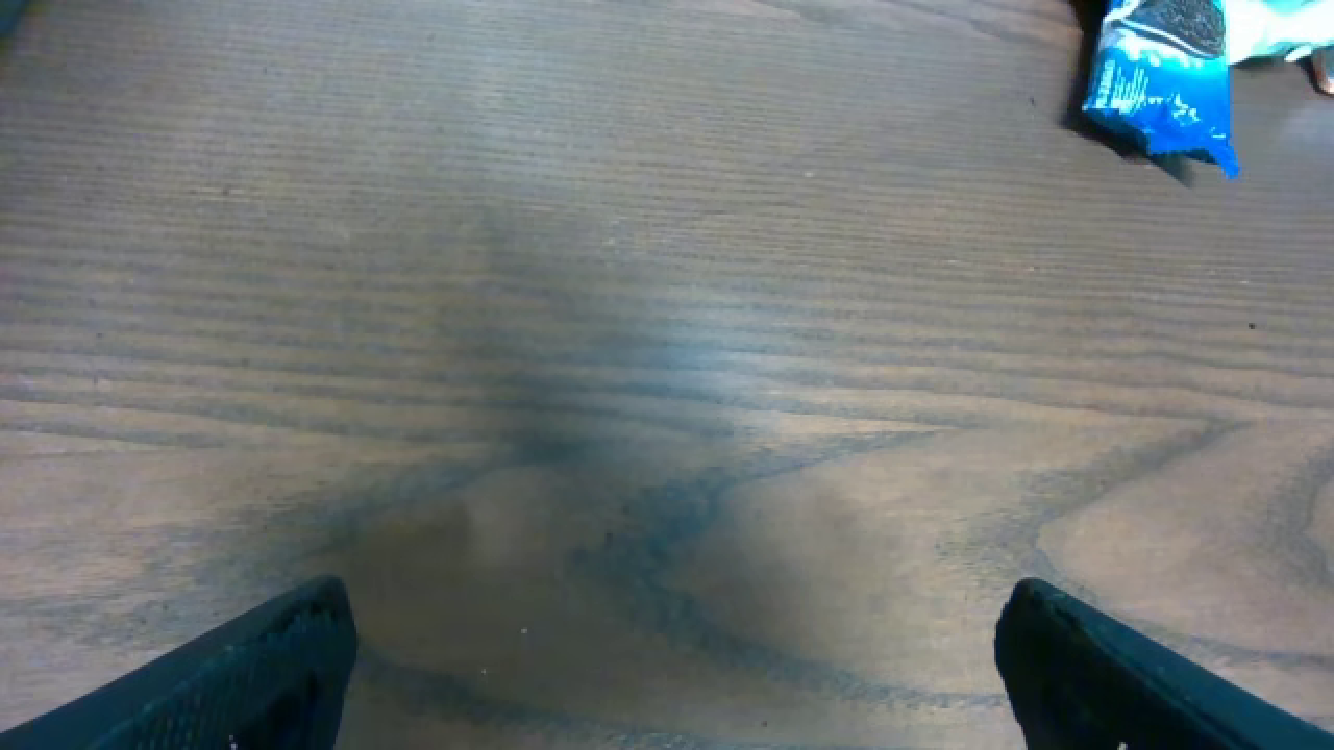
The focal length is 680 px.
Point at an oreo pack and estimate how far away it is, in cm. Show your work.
Location: (1159, 84)
Edges: (1091, 88), (1228, 88)
Size in the image = 1228 − 1091 = 137 px
Real size ≈ 5.3 cm
Depth = focal length × real size / size in the image = 680 × 5.3 / 137 = 26.3 cm
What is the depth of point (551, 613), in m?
0.167
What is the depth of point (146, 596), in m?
0.154
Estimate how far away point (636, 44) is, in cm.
25.6
